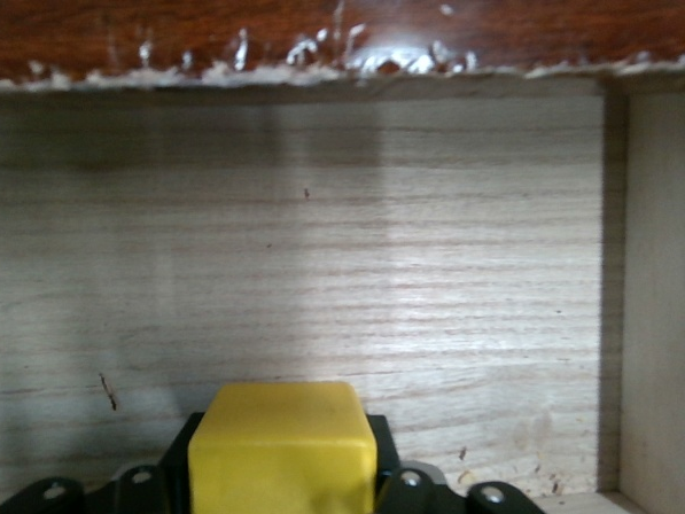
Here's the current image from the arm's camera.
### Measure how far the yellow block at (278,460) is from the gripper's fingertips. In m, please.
0.052 metres

